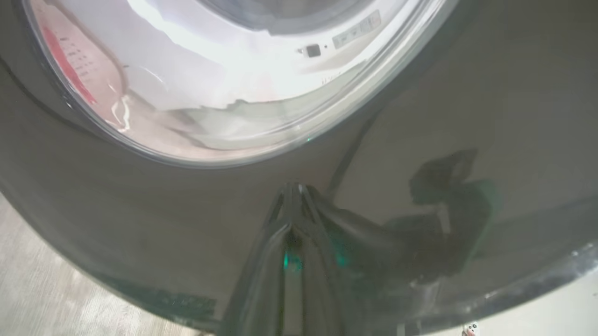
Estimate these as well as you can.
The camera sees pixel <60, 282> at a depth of forty-two centimetres.
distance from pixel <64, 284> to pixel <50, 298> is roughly three centimetres
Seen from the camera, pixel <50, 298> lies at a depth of forty centimetres.
